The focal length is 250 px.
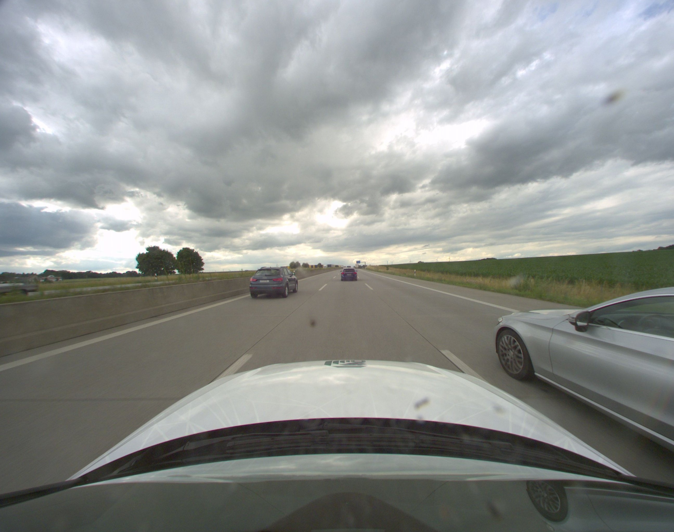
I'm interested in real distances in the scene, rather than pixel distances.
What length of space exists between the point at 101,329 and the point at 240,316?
3.25 metres

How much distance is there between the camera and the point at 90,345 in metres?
5.06

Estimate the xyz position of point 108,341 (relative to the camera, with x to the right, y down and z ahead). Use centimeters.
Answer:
(-494, 161, 535)

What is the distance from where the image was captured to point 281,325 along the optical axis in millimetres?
6564

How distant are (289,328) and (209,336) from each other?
1.76 metres

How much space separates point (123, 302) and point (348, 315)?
251 inches

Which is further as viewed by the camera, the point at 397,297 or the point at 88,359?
the point at 397,297

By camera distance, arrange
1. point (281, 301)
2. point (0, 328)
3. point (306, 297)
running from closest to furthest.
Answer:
point (0, 328) → point (281, 301) → point (306, 297)

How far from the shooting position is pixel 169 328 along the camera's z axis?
639 cm

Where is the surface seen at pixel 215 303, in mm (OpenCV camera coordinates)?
(-5445, 1664, 10853)

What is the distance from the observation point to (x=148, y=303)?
796 centimetres

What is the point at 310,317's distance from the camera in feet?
24.9

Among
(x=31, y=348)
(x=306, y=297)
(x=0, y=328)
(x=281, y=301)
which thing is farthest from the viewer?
(x=306, y=297)

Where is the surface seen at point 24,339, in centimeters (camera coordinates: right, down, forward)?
(-602, 140, 479)

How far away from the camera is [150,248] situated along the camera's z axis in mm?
50036

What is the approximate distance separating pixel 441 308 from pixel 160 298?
9.71 metres

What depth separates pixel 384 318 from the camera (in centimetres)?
722

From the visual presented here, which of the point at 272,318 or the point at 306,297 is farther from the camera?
the point at 306,297

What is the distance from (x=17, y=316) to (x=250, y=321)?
14.2 feet

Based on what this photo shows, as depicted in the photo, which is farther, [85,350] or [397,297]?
[397,297]

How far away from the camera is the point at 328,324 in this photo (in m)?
6.61

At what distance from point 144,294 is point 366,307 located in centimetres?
723

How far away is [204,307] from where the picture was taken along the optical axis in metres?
9.75
